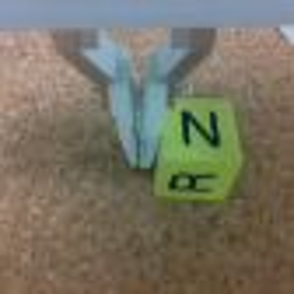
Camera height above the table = 6.2 in
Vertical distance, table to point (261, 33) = 0.0 in
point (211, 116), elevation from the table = 1.2 in
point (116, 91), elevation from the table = 2.0 in
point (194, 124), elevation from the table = 1.2 in
